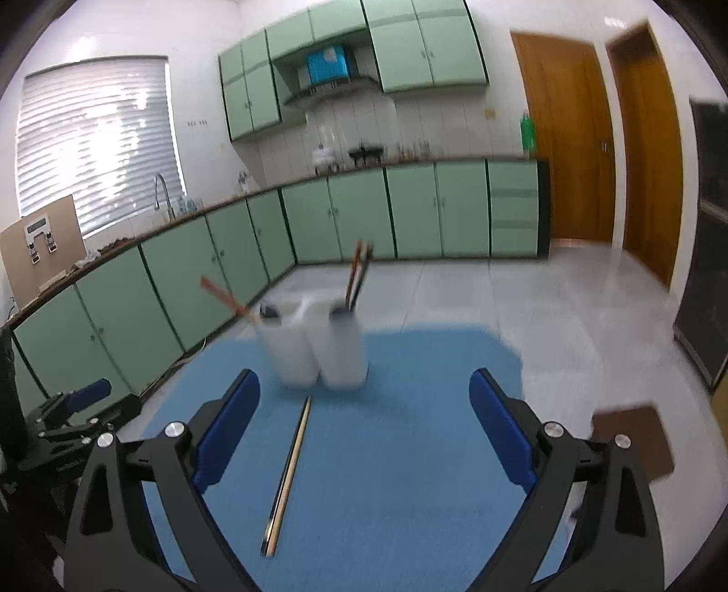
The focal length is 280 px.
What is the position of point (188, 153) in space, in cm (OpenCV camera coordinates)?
(-148.5, -121.6, 176.6)

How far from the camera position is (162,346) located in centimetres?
123.2

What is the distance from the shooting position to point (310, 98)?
1.827 m

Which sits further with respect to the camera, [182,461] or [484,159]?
[484,159]

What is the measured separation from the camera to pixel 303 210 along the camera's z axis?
7.270 feet

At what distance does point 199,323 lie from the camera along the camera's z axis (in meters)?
1.481

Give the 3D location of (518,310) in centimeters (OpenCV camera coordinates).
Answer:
(81.4, 6.5, 133.3)

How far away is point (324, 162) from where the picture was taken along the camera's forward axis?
2157 millimetres

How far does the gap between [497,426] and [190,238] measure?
1729 mm

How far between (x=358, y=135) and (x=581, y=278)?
2181 mm

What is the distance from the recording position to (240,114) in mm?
2003

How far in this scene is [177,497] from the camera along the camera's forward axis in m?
0.041

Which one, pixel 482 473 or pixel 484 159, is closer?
pixel 482 473

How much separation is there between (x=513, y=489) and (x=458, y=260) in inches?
77.75

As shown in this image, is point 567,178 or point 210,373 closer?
point 210,373

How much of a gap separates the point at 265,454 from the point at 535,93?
275.8 centimetres

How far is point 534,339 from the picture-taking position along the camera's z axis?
43.49 inches

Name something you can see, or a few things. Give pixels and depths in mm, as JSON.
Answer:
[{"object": "chopstick", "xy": [289, 469], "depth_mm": 271}, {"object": "cups", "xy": [319, 355], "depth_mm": 372}]
